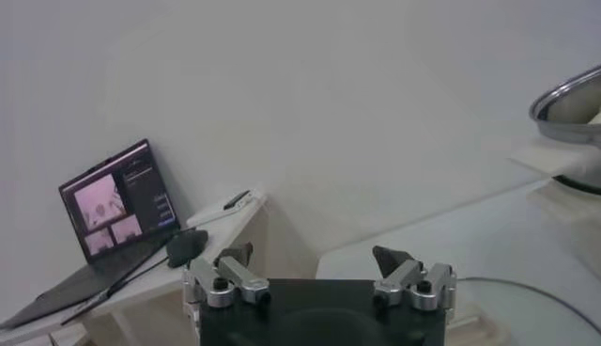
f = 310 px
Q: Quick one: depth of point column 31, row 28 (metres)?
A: approx. 0.790 m
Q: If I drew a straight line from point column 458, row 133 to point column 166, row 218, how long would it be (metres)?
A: approx. 0.736 m
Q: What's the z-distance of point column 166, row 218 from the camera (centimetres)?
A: approx. 81.3 cm
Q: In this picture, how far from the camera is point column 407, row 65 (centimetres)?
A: approx. 63.1 cm
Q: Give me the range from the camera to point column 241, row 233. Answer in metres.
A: approx. 0.827 m
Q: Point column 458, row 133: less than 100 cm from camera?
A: yes
